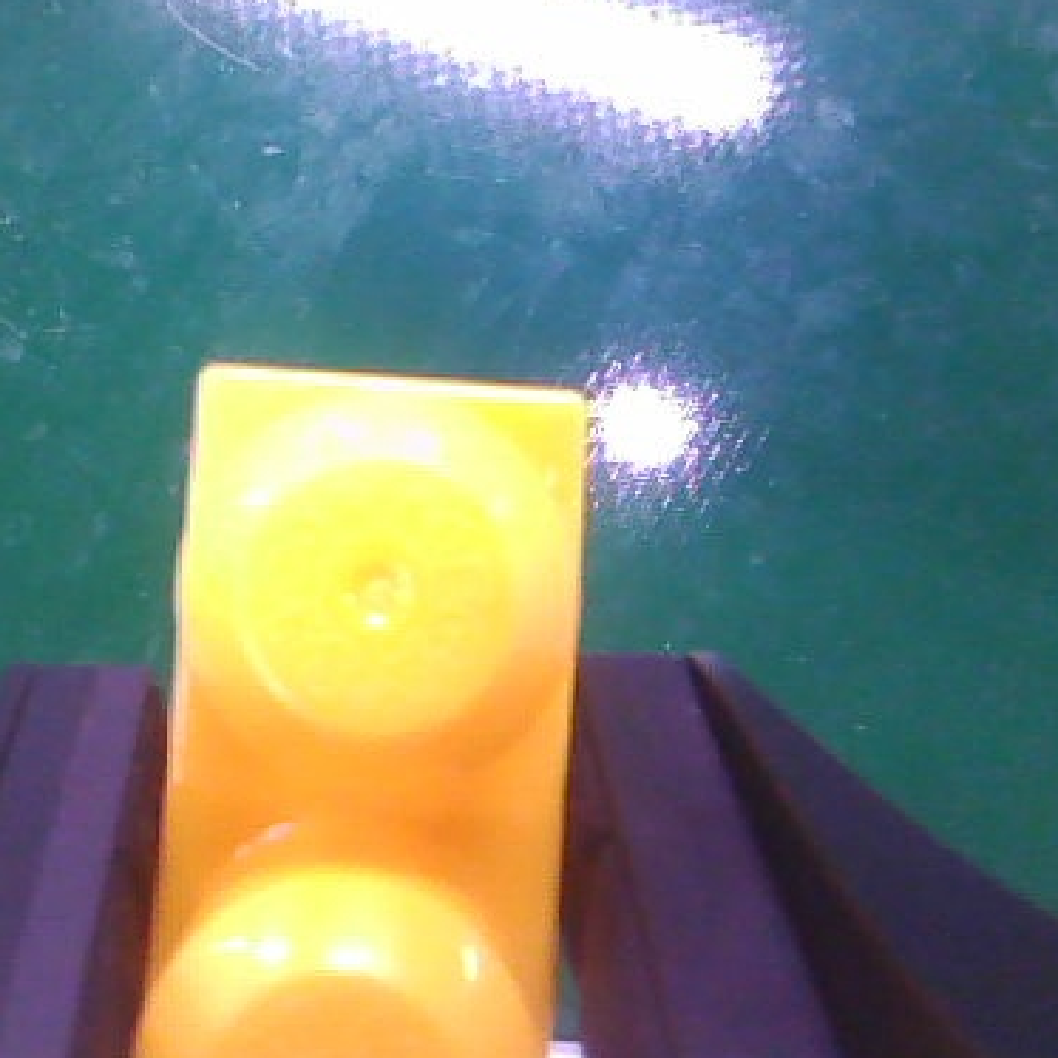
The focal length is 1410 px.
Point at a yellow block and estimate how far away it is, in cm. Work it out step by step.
Pixel: (381, 523)
Edge pixels: (172, 740), (562, 767)
Span in the image = sqrt((562 - 172)^2 + (767 - 740)^2) = 391 px
Physical span ≈ 2.9 cm
Depth = focal length * physical span / span in the image = 1410 * 2.9 / 391 = 10.5 cm
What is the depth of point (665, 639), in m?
0.288
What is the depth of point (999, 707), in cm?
28.1
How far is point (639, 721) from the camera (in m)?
0.101
